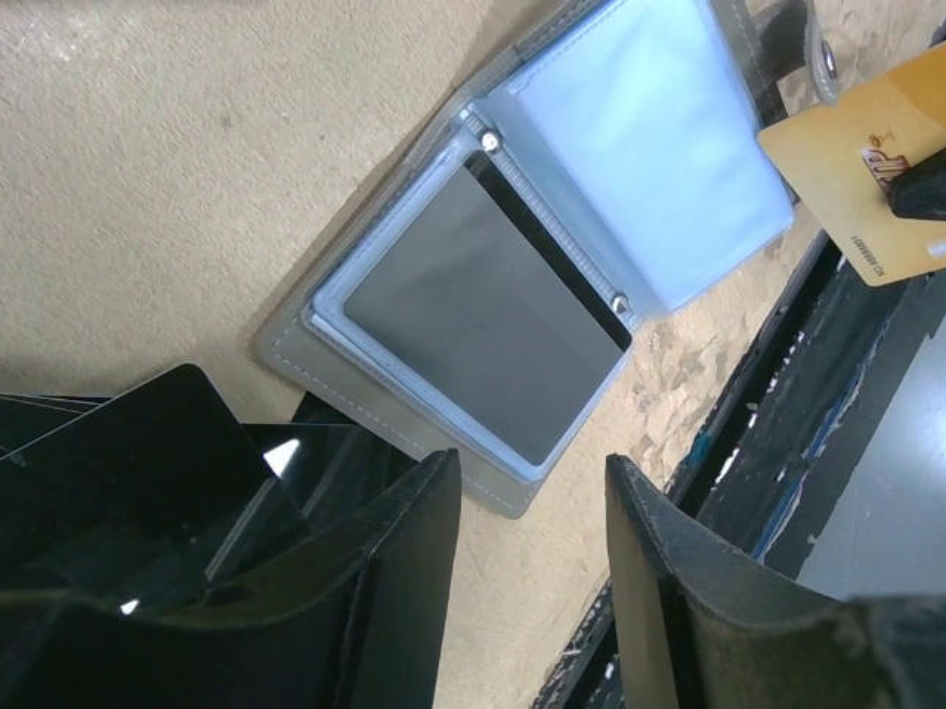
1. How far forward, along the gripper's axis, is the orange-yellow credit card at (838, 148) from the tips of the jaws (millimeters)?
86 millimeters along the approach axis.
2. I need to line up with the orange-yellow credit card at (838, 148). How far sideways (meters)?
0.088 meters to the right, roughly.
